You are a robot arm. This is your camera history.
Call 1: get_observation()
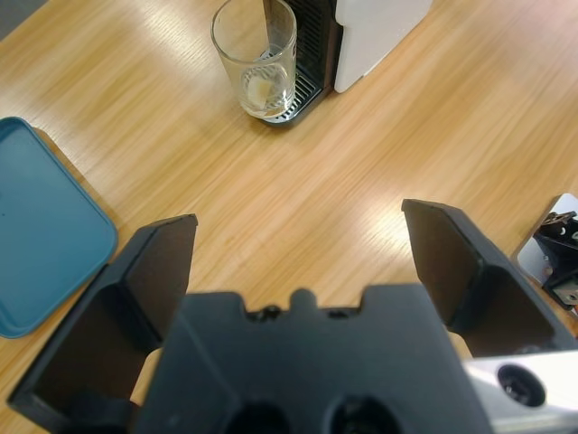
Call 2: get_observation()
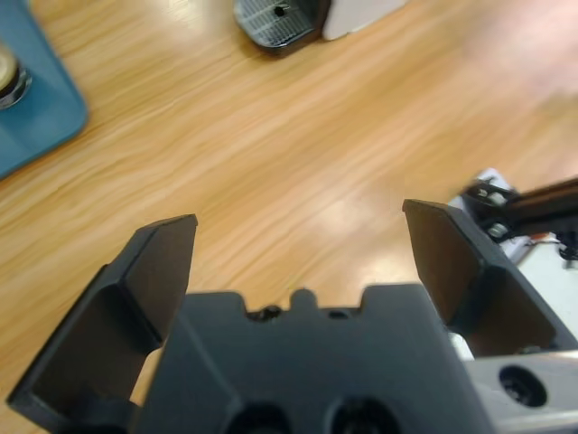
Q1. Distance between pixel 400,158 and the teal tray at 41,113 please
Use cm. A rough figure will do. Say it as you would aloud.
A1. forty-three centimetres

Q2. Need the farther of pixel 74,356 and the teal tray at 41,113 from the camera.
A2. the teal tray at 41,113

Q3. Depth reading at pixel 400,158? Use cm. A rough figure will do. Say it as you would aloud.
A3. thirty-six centimetres

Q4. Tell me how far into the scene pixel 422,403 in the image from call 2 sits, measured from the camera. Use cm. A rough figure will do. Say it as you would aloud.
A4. four centimetres

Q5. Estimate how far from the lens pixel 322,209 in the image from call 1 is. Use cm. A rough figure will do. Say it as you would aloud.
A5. thirty-one centimetres

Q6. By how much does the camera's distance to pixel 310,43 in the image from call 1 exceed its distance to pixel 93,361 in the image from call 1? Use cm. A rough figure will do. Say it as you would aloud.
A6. twenty centimetres

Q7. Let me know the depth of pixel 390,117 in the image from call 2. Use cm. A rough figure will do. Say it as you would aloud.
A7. thirty-six centimetres

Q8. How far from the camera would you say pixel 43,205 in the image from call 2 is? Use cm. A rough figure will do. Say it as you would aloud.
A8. twenty-eight centimetres

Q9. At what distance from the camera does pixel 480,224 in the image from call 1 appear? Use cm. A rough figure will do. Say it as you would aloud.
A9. thirty centimetres

